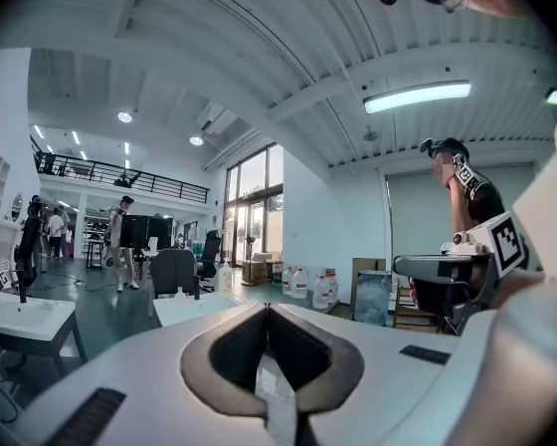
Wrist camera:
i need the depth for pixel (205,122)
roughly 4.23 meters

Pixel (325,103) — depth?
roughly 1.55 meters

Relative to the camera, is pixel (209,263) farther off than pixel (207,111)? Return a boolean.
false

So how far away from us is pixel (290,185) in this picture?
roughly 3.99 meters

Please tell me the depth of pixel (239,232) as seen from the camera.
roughly 5.42 meters

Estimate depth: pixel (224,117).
roughly 4.41 meters

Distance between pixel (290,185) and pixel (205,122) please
roughly 3.66 meters

